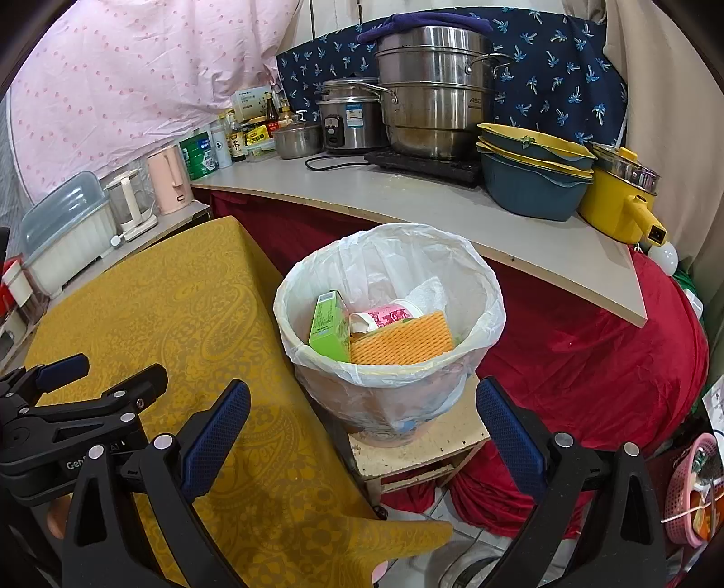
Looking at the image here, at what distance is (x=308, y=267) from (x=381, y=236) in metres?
0.113

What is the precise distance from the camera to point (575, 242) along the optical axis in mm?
353

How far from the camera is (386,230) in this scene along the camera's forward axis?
15.30 inches

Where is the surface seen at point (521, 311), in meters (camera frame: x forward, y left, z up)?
(0.471, -0.298, -0.014)

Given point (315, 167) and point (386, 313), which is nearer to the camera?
point (386, 313)

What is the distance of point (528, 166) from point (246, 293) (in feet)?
1.489

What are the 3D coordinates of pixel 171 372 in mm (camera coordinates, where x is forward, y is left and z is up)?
(254, 216, -76)

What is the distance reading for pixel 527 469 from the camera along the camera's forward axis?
6.3 centimetres

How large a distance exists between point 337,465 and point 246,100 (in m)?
1.432

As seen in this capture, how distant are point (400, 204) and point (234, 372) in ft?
1.207

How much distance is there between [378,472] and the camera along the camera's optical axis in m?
0.384

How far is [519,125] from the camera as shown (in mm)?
649

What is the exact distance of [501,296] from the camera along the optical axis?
0.267 metres

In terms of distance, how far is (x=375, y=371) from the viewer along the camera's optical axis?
8.82 inches

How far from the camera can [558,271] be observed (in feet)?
0.970

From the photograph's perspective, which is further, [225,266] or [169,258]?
[169,258]

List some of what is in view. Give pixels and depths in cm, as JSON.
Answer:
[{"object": "small wooden stool", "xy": [421, 446], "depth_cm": 41.2}, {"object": "pink kettle", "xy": [168, 179], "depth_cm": 73.2}, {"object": "big steel steamer pot", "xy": [435, 100], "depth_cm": 43.9}, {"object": "trash bin", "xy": [392, 326], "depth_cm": 32.7}, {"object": "white plastic bag", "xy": [491, 303], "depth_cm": 27.1}, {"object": "rice cooker", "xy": [346, 120], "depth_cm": 69.8}]

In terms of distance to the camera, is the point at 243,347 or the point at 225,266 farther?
the point at 225,266
